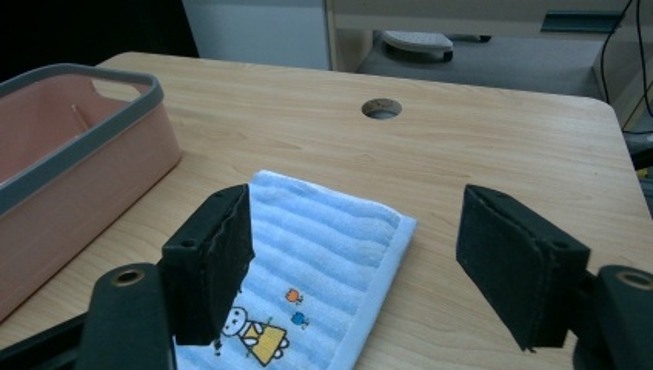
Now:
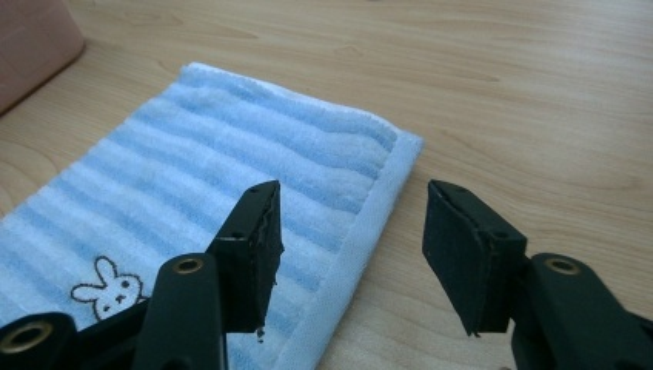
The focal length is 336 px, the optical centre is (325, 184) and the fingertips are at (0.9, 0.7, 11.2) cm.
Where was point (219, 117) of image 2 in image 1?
[283, 207]
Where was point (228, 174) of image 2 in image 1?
[294, 245]
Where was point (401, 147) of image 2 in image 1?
[403, 225]
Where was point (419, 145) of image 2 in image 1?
[415, 224]
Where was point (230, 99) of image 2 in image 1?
[289, 195]
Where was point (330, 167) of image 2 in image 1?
[358, 239]
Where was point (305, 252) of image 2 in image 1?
[346, 292]
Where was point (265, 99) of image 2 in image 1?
[313, 195]
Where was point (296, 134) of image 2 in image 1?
[335, 218]
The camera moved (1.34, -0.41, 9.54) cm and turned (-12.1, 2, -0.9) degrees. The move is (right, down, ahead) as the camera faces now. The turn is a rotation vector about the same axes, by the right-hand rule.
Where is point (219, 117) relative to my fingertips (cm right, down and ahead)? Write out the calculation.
In image 1: (283, 207)
Lens distortion: small
Without the rotation = (283, 207) rotated by (12.1, -2, 0.9) degrees = (271, 135)
Disparity in x = 271 - 219 = 52 px
Pixels from centre = 271 - 325 = -54 px
Depth = (focal length × move right - pixels from centre × move ahead) / disparity = (336 × 1.34 - (-54) × 9.54) / 52 = (450.24 - (-515.16)) / 52 = 965.4 / 52 = 18.6 cm
Right of the camera = (x - centre x) × depth / focal length = (219 - 325) × 18.6 / 336 = -5.9 cm
Down from the camera = (y - centre y) × depth / focal length = (117 - 184) × 18.6 / 336 = -3.7 cm
From the fingertips = (right, down, depth) - fingertips = (-5.9, -3.7, 18.6) - (0.9, 0.7, 11.2) = (-6.8, -4.4, 7.4) cm
Would closing now pinch that exact spot? no
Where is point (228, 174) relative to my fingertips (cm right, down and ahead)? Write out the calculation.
In image 1: (294, 245)
Lens distortion: small
Without the rotation = (294, 245) rotated by (12.1, -2, 0.9) degrees = (282, 173)
Disparity in x = 282 - 228 = 54 px
Pixels from centre = 282 - 325 = -43 px
Depth = (focal length × move right - pixels from centre × move ahead) / disparity = (336 × 1.34 - (-43) × 9.54) / 54 = (450.24 - (-410.22)) / 54 = 860.46 / 54 = 15.9 cm
Right of the camera = (x - centre x) × depth / focal length = (228 - 325) × 15.9 / 336 = -4.6 cm
Down from the camera = (y - centre y) × depth / focal length = (174 - 184) × 15.9 / 336 = -0.5 cm
From the fingertips = (right, down, depth) - fingertips = (-4.6, -0.5, 15.9) - (0.9, 0.7, 11.2) = (-5.5, -1.2, 4.7) cm
Would closing now pinch that exact spot? no
